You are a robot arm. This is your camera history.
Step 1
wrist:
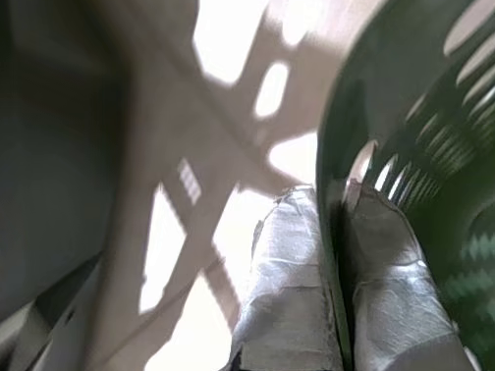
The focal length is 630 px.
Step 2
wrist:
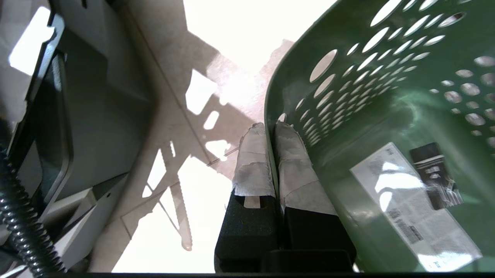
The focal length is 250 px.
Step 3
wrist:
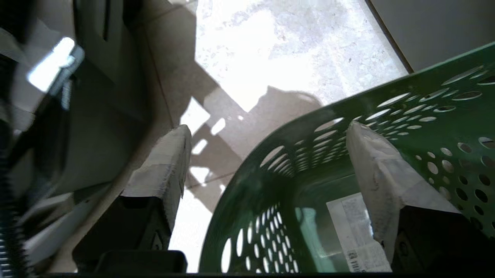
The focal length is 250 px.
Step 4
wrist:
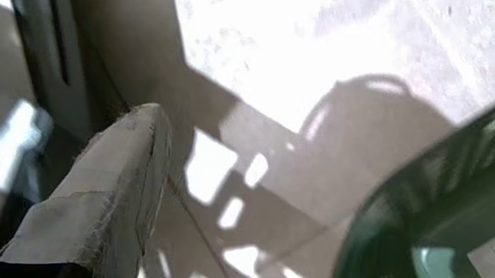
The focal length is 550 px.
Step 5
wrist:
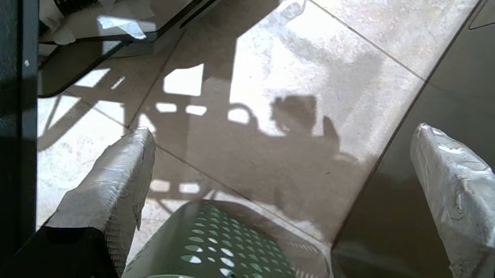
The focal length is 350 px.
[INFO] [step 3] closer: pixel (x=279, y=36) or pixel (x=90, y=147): Pixel (x=90, y=147)
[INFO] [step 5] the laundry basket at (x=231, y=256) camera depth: 15.9 inches
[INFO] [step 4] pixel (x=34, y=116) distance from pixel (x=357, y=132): 12.4 inches
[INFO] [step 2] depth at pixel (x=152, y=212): 18.6 inches
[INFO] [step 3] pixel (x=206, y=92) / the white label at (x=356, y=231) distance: 14.1 inches
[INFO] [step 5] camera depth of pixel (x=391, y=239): 17.9 inches
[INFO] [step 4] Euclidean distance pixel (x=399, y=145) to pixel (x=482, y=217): 4.4 inches
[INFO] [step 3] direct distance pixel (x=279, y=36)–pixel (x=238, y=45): 3.1 inches
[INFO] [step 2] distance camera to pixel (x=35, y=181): 9.3 inches
